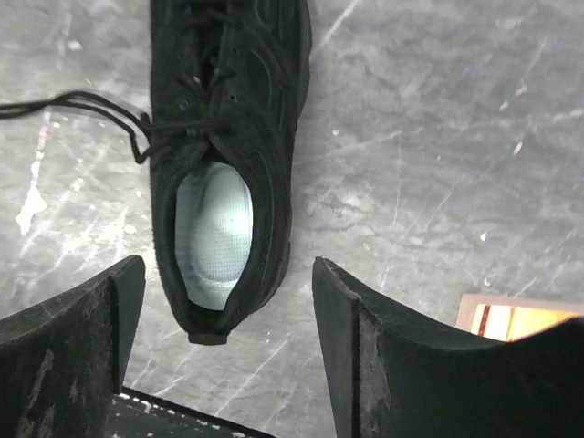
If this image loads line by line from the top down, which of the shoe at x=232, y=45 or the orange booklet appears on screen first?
the shoe

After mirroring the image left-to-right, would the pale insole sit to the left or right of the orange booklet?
right

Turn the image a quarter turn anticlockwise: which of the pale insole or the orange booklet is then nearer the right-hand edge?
the orange booklet

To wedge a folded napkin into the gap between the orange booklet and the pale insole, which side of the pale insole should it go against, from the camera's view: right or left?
right

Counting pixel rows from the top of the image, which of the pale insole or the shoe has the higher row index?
the pale insole

